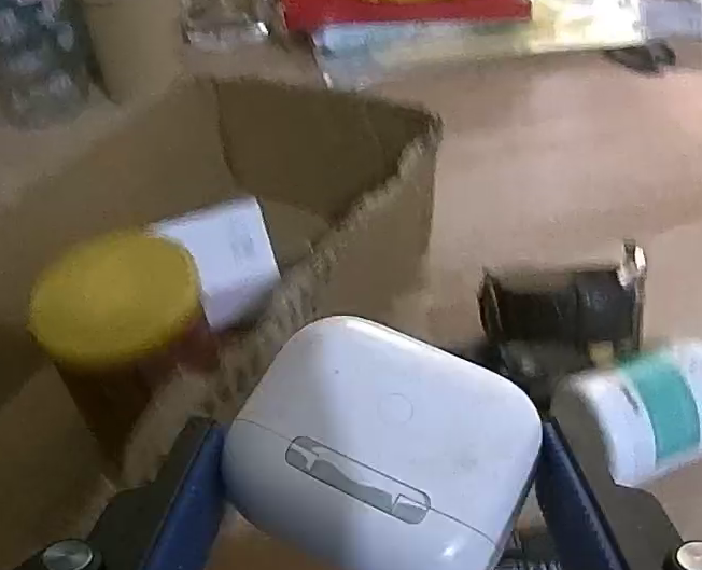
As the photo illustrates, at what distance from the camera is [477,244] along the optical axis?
30.7 cm

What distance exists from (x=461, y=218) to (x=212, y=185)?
12.3cm

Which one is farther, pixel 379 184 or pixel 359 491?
pixel 379 184

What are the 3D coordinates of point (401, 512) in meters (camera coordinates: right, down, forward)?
(0.007, 0.034, 0.097)

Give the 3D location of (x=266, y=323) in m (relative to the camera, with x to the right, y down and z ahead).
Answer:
(-0.022, 0.010, 0.176)

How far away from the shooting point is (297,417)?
10.7 cm

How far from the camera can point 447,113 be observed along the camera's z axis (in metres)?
0.390

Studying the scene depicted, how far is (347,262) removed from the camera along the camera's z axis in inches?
8.20

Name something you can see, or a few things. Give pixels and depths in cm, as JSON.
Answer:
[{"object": "yellow-lidded can", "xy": [117, 303], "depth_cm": 19.1}, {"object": "white block", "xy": [232, 250], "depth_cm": 25.7}, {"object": "white case", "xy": [385, 466], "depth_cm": 10.1}, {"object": "white-and-teal bottle", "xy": [671, 399], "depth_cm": 19.2}]

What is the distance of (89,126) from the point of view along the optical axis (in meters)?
0.392

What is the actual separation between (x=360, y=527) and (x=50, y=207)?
20.2cm

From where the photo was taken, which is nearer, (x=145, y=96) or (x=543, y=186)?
(x=543, y=186)

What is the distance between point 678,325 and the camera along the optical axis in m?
0.265

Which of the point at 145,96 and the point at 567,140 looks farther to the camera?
the point at 145,96

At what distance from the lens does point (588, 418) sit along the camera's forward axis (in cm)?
19.4

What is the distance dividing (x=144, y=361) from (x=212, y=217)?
0.100m

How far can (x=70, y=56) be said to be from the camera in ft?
1.224

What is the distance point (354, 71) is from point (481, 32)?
10.7 cm
